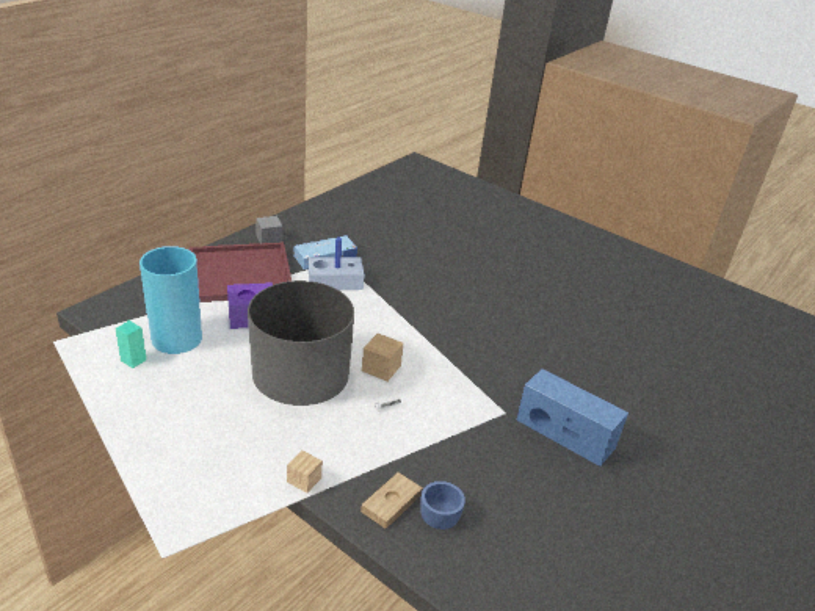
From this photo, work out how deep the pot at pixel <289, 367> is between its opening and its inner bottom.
~3.8 inches

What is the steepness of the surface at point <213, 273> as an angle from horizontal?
~0°

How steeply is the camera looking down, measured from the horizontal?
~35°

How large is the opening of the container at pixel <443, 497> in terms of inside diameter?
~1.5 inches

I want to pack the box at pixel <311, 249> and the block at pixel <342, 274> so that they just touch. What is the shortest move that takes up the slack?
~0.5 inches

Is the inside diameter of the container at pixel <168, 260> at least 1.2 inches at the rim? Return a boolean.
True

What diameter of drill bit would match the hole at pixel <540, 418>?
~1.1 inches

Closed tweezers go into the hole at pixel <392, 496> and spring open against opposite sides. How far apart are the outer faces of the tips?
~0.7 inches

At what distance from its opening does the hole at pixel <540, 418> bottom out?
~1.0 inches

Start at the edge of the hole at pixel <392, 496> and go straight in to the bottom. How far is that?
~0.2 inches

